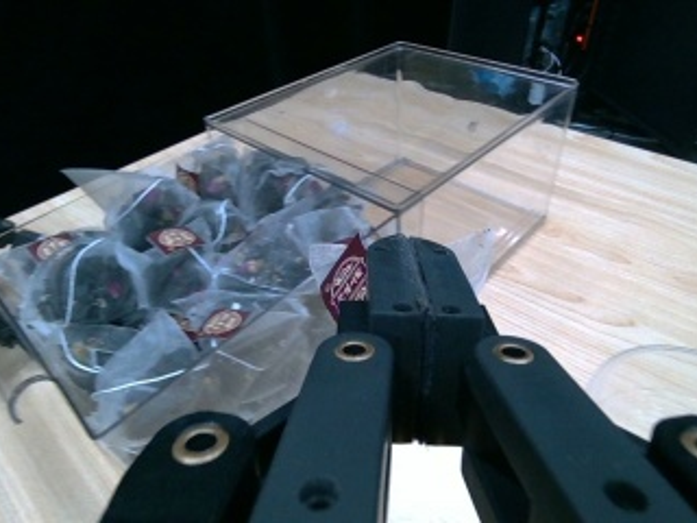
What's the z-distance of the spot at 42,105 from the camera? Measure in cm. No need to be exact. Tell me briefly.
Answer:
I'd say 110 cm.
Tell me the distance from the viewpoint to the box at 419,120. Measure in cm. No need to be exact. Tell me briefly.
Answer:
Its depth is about 41 cm.
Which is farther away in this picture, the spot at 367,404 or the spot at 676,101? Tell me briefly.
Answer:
Looks like the spot at 676,101.
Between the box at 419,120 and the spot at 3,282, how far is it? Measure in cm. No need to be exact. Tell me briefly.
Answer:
Roughly 32 cm.
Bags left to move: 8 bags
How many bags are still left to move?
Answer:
There are 8 bags left to move.
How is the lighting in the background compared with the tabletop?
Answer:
The background is much darker.
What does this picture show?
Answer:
A black robot gripper holds a mesh bag with a dark red tag, beside a clear plastic container filled with similar bags on a light wooden surface.
